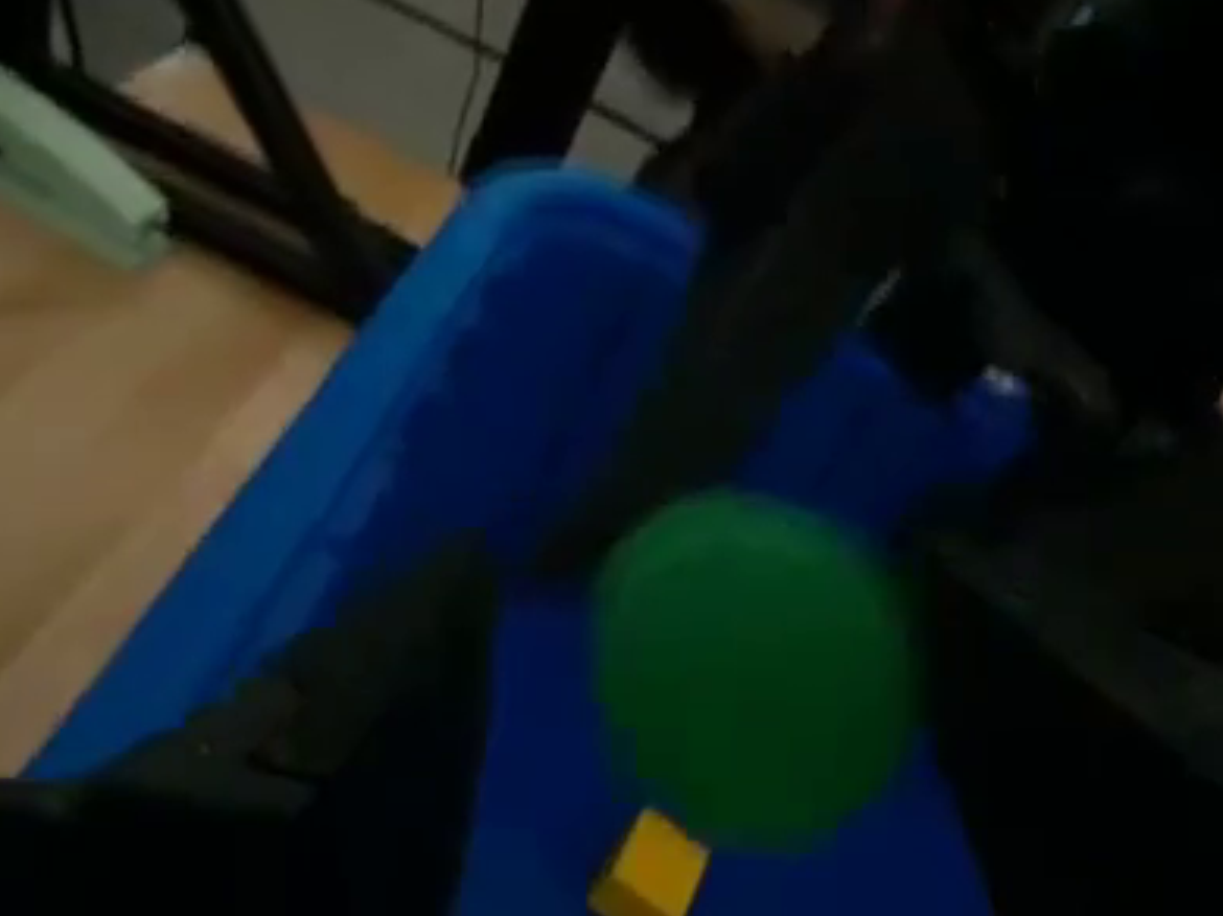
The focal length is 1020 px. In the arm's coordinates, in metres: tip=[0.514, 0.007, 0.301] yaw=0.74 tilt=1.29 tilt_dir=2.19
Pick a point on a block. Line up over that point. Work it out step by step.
Block: at (644, 892)
Going straight down, the gripper lands: below the image
Gap right in the image ≈ 0.118 m
Gap up in the image ≈ 0.102 m
Image right, in the arm's axes = (cos(yaw), sin(yaw)) = (cos(0.74), sin(0.74)) = (0.738, 0.674)
Image up, in the arm's axes = (-sin(yaw), cos(yaw)) = (-0.674, 0.738)
Move = gap right × image right + gap up × image up = 0.118 × (0.738, 0.674) + 0.102 × (-0.674, 0.738) = (0.018, 0.155) m
Target = tip + move = (0.514, 0.007) + (0.018, 0.155) = (0.532, 0.162) m
Distance to move = √(0.018² + 0.155²) = 0.156 m
Lined up before the move (within 0.02 m)? 0.156 ≥ 0.02, so no
